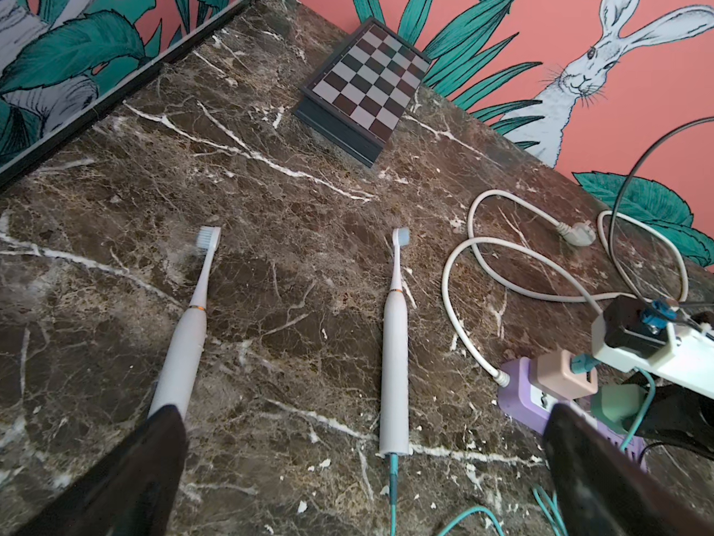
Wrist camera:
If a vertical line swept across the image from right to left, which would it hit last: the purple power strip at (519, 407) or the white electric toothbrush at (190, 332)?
the white electric toothbrush

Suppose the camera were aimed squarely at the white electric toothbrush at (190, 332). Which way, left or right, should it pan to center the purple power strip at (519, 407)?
right

